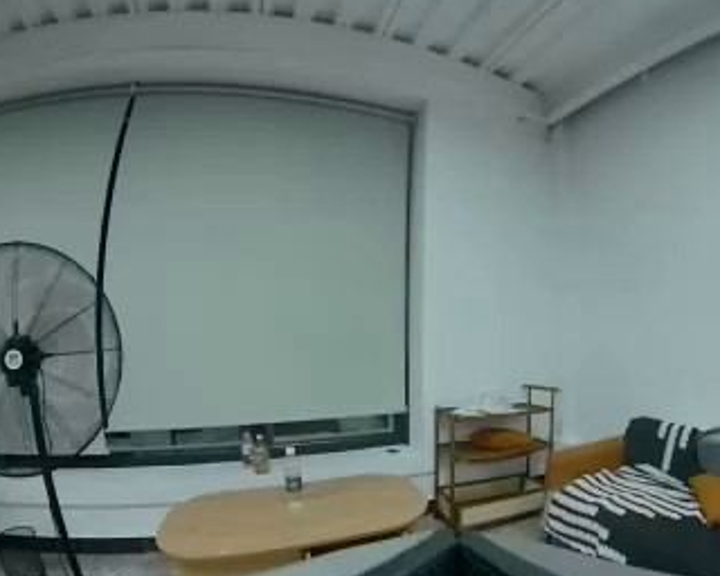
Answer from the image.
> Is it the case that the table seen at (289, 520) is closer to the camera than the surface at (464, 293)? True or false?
true
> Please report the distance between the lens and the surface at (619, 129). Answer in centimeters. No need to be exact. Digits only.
176
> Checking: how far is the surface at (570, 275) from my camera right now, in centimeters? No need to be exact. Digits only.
206
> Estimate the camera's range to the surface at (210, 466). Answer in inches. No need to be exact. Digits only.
71
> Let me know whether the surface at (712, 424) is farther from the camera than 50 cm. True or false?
true
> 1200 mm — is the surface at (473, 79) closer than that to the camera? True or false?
false
